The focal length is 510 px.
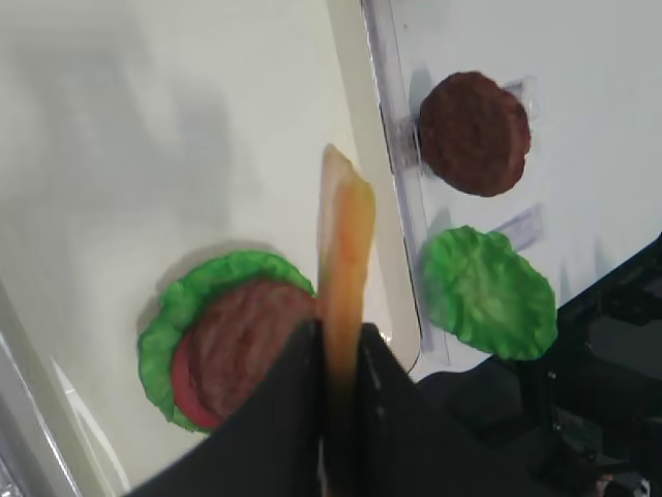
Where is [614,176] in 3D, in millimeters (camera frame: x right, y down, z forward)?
(309, -54, 558)

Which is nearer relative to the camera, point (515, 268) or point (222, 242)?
point (222, 242)

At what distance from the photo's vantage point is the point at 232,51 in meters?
0.308

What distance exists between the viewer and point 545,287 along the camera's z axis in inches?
14.16

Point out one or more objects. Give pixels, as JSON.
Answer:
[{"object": "cheese", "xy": [343, 238]}]

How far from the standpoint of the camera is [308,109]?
13.37 inches

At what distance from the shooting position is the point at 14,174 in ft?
0.845

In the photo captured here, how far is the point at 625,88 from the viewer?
1.768ft

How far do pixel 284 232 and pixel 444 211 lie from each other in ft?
0.503

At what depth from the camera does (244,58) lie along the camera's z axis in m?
0.312

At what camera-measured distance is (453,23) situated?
15.56 inches

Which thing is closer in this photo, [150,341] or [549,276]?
[150,341]

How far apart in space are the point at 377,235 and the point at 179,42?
0.192 metres

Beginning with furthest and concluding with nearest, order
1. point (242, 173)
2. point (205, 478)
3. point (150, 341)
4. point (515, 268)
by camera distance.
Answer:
point (515, 268), point (242, 173), point (150, 341), point (205, 478)

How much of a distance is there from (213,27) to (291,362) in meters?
0.257

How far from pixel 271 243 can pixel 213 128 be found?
0.084 m

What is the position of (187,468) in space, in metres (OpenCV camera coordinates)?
(-0.018, 0.030, 0.064)

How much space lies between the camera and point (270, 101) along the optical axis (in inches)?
12.80
